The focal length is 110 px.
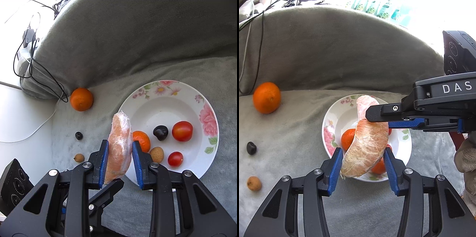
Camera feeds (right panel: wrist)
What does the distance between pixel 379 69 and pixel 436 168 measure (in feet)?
1.021

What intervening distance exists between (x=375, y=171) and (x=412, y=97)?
5.12 inches

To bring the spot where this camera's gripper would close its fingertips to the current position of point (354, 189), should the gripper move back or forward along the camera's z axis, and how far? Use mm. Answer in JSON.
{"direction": "forward", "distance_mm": 31}

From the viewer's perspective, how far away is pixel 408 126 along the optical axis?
12.3cm

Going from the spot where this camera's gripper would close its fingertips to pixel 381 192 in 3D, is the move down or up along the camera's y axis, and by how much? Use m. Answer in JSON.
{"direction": "down", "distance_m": 0.097}

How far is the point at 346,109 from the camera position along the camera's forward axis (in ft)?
0.742

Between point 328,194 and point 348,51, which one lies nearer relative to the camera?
point 328,194

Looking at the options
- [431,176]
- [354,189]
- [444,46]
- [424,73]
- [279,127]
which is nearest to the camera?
[444,46]

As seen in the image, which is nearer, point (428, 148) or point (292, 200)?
point (292, 200)

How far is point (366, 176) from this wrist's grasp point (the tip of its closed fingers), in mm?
59

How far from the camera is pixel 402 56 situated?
250 mm

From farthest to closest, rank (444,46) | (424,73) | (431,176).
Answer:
1. (424,73)
2. (431,176)
3. (444,46)

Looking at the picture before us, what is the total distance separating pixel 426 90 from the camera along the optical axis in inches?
2.56

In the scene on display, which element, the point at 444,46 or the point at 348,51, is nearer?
the point at 444,46

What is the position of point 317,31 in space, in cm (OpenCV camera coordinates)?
(-7.8, -16.6, 15.6)

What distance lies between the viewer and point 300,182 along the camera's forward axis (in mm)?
67

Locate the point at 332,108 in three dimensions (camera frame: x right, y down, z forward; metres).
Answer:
(-0.047, -0.018, 0.204)

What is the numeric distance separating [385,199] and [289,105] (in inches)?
10.57

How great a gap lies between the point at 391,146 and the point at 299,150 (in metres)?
0.181

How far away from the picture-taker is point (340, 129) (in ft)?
0.680

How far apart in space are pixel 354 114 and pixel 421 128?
0.483 ft

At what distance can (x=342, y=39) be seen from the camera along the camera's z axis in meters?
0.186

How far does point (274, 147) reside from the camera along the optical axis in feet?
0.517

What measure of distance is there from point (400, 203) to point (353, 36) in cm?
34.7

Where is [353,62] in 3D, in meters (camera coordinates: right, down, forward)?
(-0.012, -0.134, 0.244)

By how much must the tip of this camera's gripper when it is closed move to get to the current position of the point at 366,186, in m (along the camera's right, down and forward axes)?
(0.007, 0.081, 0.039)

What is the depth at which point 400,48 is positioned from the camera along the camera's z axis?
0.228m
